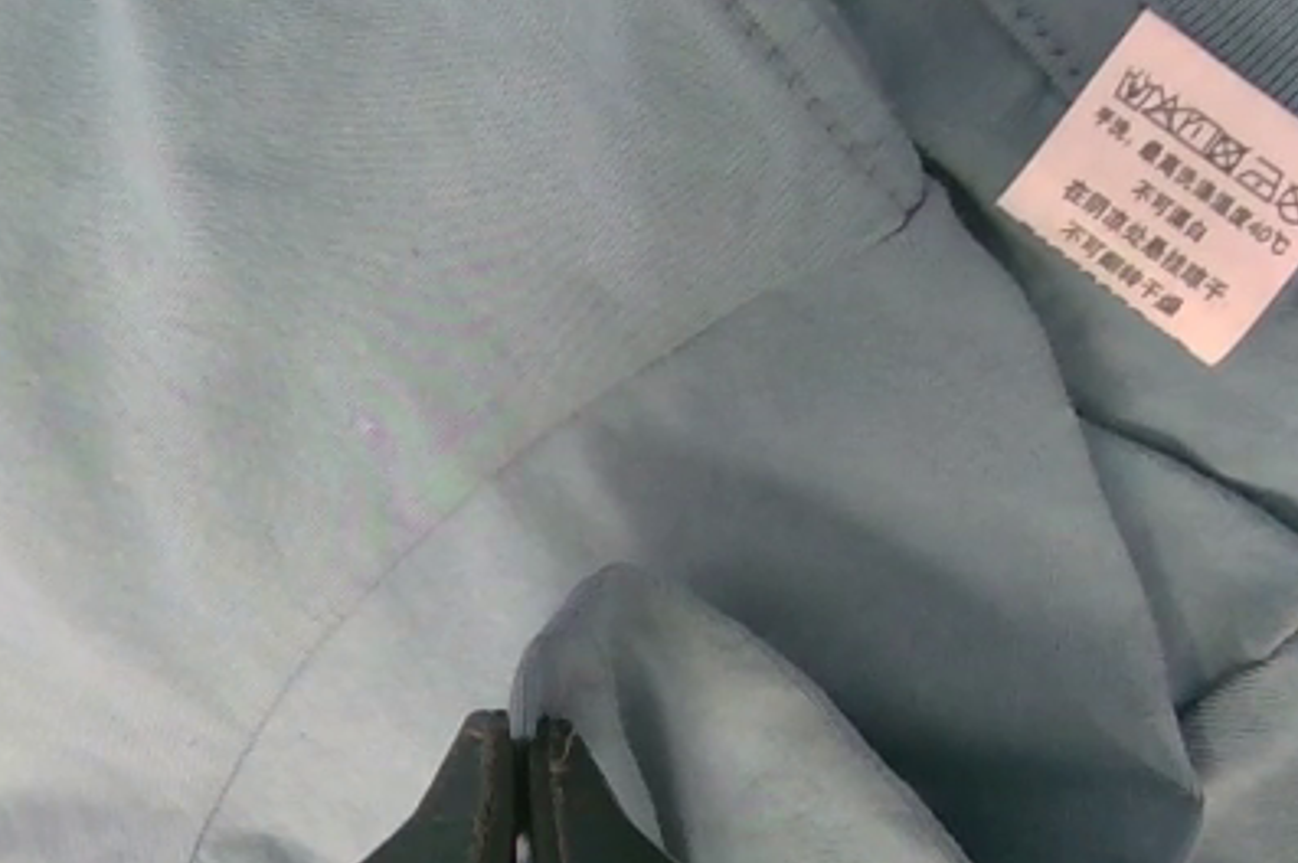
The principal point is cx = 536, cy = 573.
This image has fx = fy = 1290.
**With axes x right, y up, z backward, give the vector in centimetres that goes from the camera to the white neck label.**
[5.7, 3.4, -11.1]

